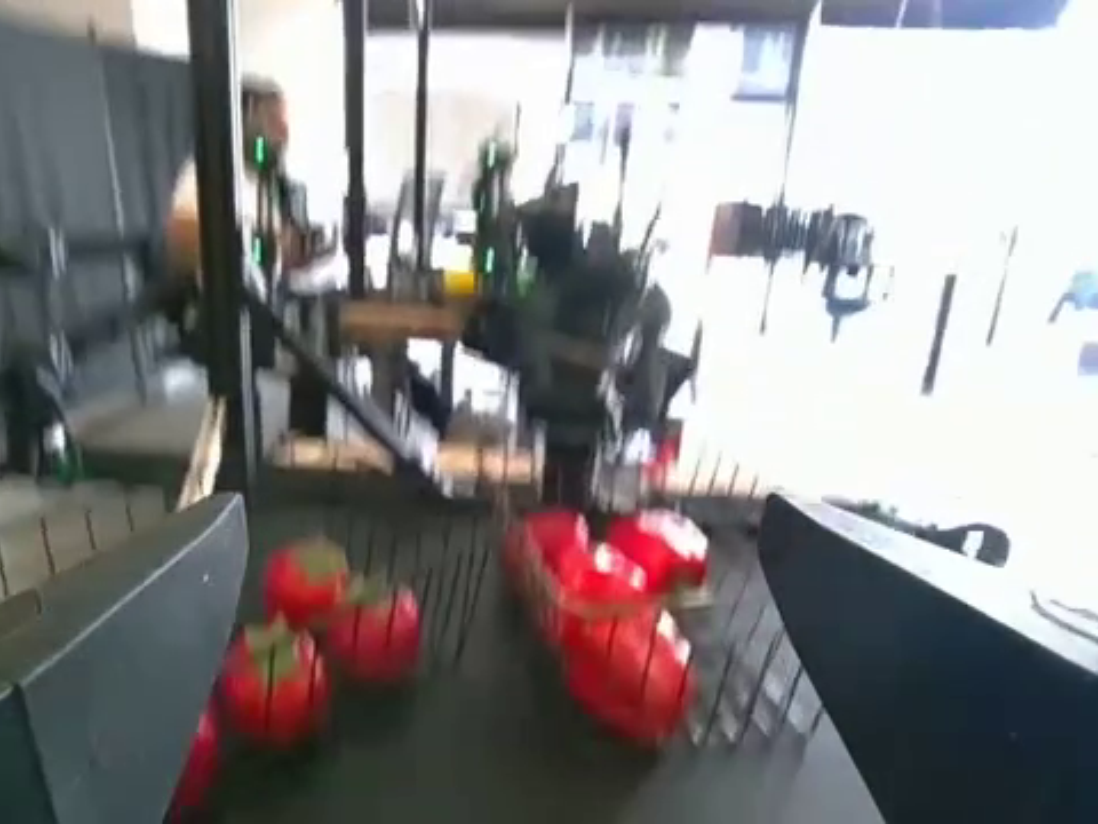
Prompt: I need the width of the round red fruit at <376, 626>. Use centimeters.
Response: About 6.2 cm

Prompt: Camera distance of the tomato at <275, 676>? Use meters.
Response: About 0.444 m

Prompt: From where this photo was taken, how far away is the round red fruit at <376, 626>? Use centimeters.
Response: About 50.1 cm

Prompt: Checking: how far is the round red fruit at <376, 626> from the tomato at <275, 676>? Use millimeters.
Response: About 80 mm

